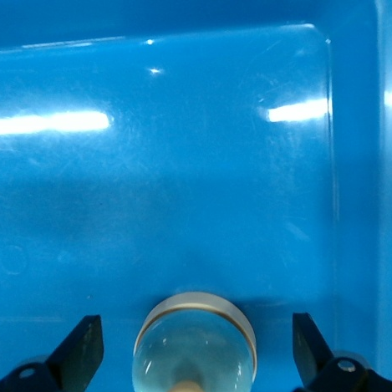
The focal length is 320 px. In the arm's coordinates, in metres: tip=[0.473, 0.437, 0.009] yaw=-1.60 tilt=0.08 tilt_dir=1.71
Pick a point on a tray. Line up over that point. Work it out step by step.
Tray: at (384, 167)
Spot straight below the gripper: (197, 319)
Gap right in the picture ~ 0.080 m
Gap up in the picture ~ 0.076 m
Picture right, in the arm's axes = (cos(yaw), sin(yaw)) = (cos(-1.60), sin(-1.60)) = (-0.029, -1.000)
Picture up, in the arm's axes = (-sin(yaw), cos(yaw)) = (1.000, -0.029)
Move = gap right * picture right + gap up * picture up = 0.080 * (-0.029, -1.000) + 0.076 * (1.000, -0.029) = (0.074, -0.082) m
New position = tip + move = (0.473, 0.437) + (0.074, -0.082) = (0.547, 0.355) m
Length of the move = sqrt(0.074**2 + (-0.082)**2) = 0.110 m
Lined up to begin with (within 0.02 m)? 0.110 >= 0.02, so no
